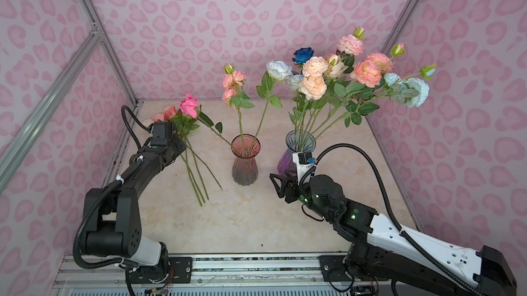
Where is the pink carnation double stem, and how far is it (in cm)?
(348, 45), 67.6 cm
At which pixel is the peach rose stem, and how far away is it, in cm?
(313, 86), 66.6 cm
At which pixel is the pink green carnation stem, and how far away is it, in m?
(371, 72), 0.605 m
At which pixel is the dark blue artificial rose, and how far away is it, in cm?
(301, 55), 76.1 cm
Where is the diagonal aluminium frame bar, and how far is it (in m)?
(91, 41), 0.886 m
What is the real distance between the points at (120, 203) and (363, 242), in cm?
54.3
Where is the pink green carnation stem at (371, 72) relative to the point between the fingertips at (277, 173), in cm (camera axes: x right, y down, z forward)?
20.9, -29.2, -16.0
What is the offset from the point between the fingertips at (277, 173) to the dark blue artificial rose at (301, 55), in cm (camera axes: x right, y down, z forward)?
7.4, -37.6, -0.4
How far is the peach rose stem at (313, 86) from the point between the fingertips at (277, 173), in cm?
29.3
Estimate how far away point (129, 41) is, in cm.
101.5
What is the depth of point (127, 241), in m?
0.438
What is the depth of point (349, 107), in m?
0.699
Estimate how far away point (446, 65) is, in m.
0.782
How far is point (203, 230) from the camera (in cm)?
83.0
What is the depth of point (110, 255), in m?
0.441
